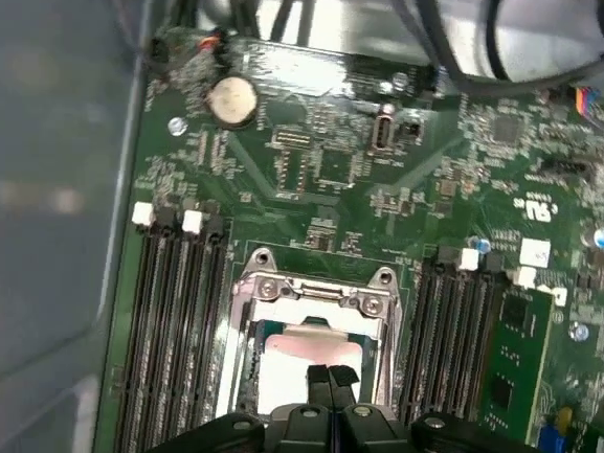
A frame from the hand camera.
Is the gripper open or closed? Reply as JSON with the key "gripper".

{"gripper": "closed"}

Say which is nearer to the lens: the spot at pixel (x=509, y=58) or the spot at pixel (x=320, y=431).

The spot at pixel (x=320, y=431)

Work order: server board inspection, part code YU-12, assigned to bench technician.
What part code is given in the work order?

YU-12

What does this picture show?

A black gripper is over a green circuit board with a processor socket, rows of black memory slots and some black cables, seen from above.

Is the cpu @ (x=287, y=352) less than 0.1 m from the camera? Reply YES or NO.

NO

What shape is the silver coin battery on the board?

It is round, like a flat disc.

